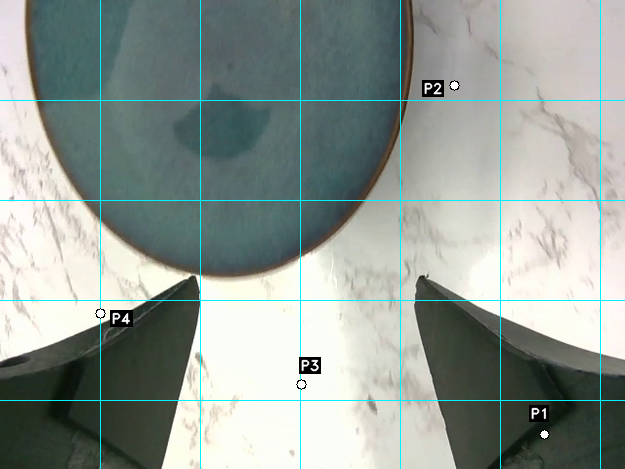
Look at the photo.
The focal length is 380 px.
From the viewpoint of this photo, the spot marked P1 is 0.07 m away.
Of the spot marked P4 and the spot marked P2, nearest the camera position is the spot marked P2.
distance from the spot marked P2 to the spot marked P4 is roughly 0.30 m
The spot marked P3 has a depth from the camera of 0.26 m.
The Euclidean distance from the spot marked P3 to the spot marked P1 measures 0.21 m.
